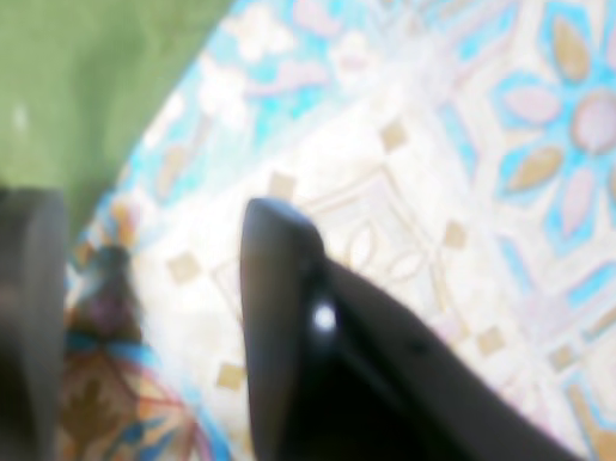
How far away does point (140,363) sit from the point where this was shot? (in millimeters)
Approx. 169 mm.

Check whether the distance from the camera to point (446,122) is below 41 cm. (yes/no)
Yes.

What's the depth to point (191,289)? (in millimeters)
Approx. 173 mm.

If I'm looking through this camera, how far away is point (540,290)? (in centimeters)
Approx. 21.2 cm.

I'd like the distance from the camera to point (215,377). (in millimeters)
Approx. 177 mm.

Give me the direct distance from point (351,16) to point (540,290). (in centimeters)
Approx. 9.6 cm.

